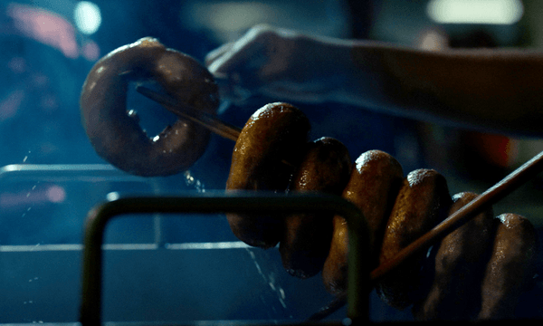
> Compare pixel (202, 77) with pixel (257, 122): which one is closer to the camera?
Pixel (257, 122), by the look of it.
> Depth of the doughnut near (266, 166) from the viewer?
Its depth is about 14.8 inches.
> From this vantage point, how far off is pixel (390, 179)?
Around 14.5 inches.
